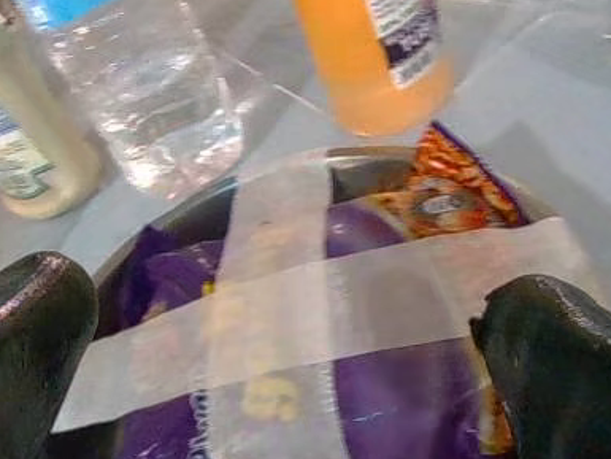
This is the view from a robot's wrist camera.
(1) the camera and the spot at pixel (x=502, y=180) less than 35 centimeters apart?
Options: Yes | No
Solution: Yes
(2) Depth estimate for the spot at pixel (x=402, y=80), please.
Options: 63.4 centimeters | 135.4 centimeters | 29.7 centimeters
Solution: 29.7 centimeters
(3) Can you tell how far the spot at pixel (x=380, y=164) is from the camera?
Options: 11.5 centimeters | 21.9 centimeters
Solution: 21.9 centimeters
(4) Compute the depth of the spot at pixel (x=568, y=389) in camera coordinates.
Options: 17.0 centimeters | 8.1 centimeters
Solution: 8.1 centimeters
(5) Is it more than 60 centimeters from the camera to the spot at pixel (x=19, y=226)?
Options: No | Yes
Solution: No
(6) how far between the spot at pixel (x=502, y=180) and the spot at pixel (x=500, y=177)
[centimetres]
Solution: 0.2 centimeters.
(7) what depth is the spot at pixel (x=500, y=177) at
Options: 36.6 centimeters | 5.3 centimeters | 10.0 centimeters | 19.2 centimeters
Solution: 19.2 centimeters
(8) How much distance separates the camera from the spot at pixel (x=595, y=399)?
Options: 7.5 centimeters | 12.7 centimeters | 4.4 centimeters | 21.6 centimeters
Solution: 7.5 centimeters
